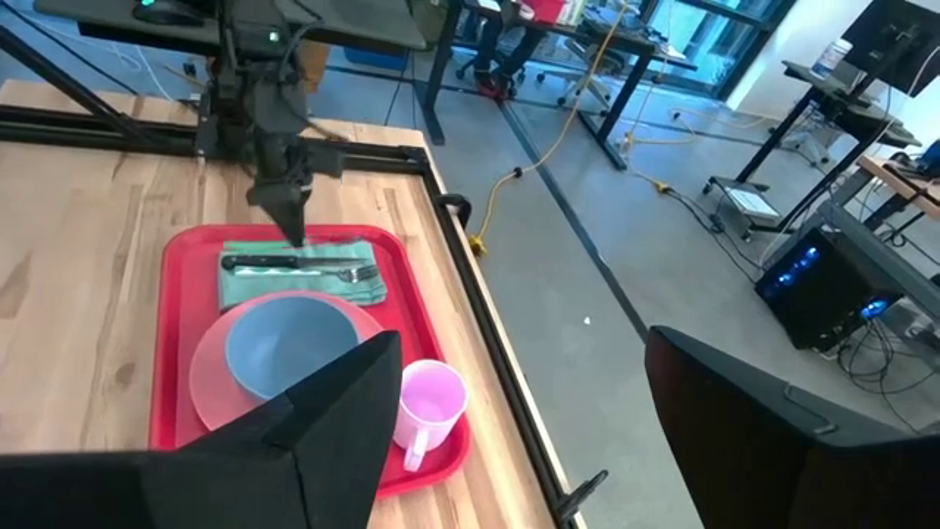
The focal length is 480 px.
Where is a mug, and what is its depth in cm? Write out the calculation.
Pixel: (432, 401)
Edge pixels: (425, 452), (439, 362)
Apparent span = √((439 − 425)² + (452 − 362)²) = 91 px
Physical span ≈ 10.6 cm
Depth = focal length × physical span / apparent span = 480 × 10.6 / 91 = 55.9 cm
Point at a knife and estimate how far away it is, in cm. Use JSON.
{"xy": [266, 262], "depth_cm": 71.5}
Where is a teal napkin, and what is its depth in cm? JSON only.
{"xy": [240, 287], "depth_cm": 66.8}
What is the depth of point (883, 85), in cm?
262.2
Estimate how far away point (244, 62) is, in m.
0.537
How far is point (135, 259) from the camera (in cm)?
65.6
